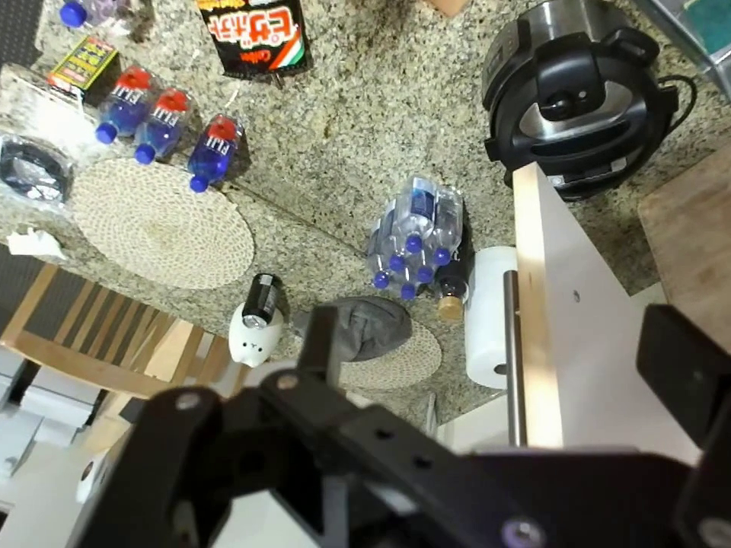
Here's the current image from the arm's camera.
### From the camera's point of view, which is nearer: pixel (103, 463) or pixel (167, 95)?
Pixel (167, 95).

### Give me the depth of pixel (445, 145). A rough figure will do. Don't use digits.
One thousand sixty-nine millimetres.

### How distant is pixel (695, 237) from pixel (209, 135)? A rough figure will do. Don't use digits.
Nine hundred four millimetres.

